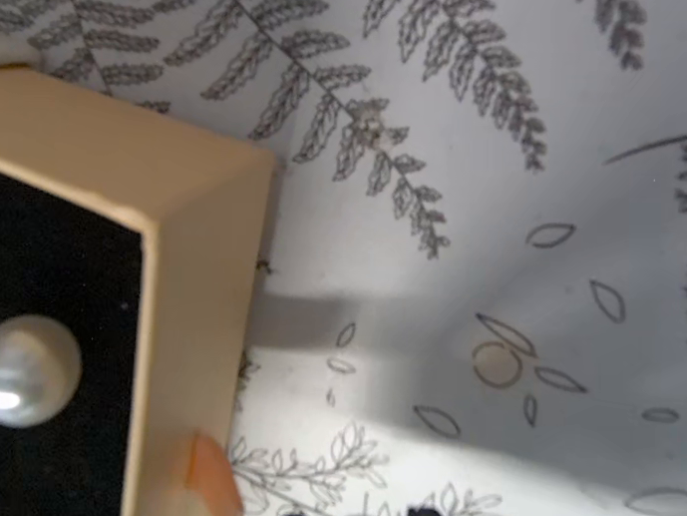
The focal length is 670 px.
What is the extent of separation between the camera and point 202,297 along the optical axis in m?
0.090

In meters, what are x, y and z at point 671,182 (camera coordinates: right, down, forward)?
(0.044, -0.010, 0.090)

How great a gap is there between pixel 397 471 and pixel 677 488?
43 millimetres

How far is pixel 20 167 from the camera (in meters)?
0.076

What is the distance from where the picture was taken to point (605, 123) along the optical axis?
9.0 centimetres

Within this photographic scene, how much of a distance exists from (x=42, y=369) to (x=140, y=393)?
0.062 ft

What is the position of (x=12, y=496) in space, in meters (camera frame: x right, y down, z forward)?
(-0.051, 0.033, 0.109)

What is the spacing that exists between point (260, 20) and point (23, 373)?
0.056 metres

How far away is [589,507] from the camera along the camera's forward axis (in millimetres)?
111

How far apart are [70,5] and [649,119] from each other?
0.090m

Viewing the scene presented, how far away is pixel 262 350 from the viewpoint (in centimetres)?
11.9

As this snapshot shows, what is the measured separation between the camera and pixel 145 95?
10.8 cm

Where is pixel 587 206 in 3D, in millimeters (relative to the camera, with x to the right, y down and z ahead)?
(34, -7, 94)

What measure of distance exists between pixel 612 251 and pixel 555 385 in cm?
2.2

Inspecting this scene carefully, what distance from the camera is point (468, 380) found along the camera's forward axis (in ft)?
0.358

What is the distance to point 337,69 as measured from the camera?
0.097m

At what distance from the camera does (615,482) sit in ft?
0.355
